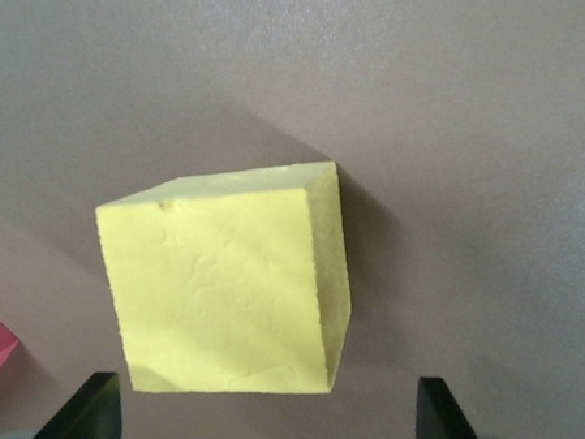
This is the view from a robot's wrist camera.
Q: How far back from the lens is the surface at x=581, y=193?
A: 172 millimeters or so.
Q: Estimate the distance from the camera to the surface at x=493, y=414.
A: 197 millimeters.
Q: the depth at the surface at x=576, y=416?
A: It's about 191 millimeters away.
Q: Looking at this photo, is the surface at x=60, y=201 farther from the camera than the surface at x=560, y=343?
A: Yes.
